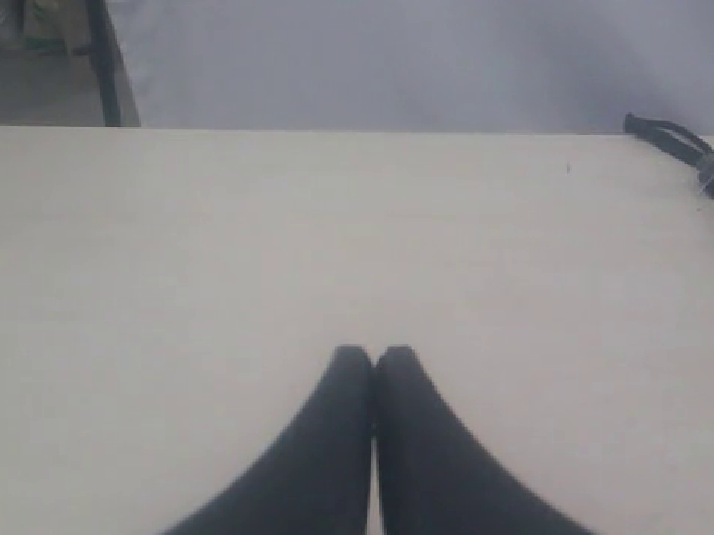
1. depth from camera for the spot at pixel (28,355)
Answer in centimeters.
It's 42.9 centimeters away.
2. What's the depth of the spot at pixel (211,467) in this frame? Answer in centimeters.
It's roughly 36.2 centimeters from the lens.
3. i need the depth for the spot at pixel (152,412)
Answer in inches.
It's roughly 15.4 inches from the lens.
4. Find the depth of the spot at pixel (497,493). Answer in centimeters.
Roughly 7.4 centimeters.
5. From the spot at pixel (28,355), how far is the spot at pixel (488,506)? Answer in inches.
I get 16.1 inches.
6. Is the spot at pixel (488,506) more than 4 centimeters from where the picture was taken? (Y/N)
Y
